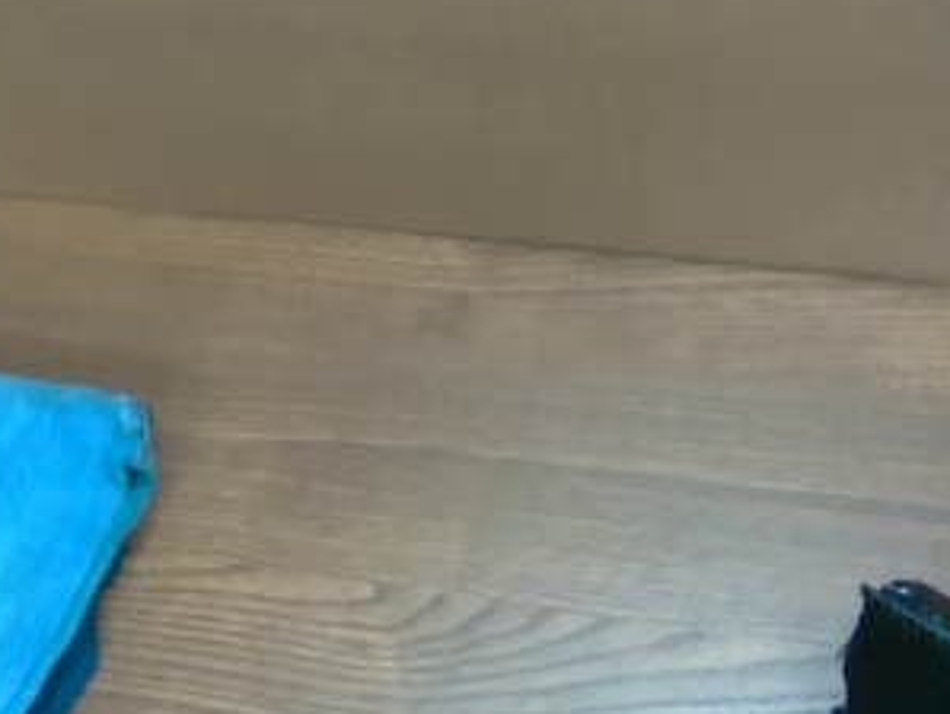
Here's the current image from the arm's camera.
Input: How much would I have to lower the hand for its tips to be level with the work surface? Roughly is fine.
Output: About 509 mm.
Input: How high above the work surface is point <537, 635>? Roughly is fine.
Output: About 0 mm.
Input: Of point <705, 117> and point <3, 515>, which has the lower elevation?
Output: Point <3, 515>.
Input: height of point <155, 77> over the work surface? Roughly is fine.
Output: About 144 mm.
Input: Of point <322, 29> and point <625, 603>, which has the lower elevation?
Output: Point <625, 603>.
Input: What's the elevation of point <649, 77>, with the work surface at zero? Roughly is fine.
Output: About 173 mm.
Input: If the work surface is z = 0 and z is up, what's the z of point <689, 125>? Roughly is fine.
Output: About 135 mm.
